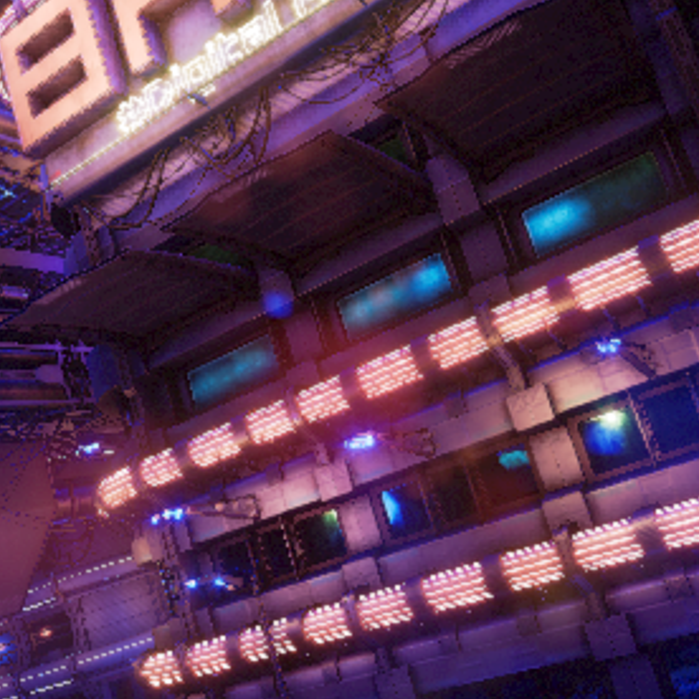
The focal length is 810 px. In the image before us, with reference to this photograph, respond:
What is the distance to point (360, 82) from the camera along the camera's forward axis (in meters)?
18.9

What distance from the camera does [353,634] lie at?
17.3m

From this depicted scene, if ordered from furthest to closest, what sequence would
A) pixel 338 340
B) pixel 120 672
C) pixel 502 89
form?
pixel 120 672 → pixel 338 340 → pixel 502 89

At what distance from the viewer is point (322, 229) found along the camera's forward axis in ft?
59.8

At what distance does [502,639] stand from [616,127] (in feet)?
34.9

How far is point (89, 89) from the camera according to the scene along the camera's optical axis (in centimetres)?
2094

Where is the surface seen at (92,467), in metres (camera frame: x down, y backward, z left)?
(5.41, -37.99, 11.50)

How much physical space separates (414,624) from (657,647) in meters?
5.01

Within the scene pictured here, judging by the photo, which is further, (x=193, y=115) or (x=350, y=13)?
(x=193, y=115)

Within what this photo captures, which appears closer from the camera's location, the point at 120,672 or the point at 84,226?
the point at 84,226

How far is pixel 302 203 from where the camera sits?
661 inches

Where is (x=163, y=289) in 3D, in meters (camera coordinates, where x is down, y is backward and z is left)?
(-1.35, -19.19, 4.20)

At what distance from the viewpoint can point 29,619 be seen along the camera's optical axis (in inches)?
1978

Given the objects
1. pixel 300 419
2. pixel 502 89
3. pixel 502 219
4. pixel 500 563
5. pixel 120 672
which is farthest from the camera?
pixel 120 672

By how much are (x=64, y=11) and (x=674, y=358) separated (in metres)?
17.3

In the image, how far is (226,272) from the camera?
19.1m

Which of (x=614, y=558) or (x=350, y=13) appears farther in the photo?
(x=350, y=13)

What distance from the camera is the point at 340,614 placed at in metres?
17.5

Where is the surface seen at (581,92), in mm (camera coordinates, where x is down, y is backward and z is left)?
(-4919, -15292, -4501)

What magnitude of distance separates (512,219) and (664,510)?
22.5 feet

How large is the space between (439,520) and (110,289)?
348 inches

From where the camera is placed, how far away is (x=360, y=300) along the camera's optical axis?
19.4m

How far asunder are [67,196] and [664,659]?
1831cm
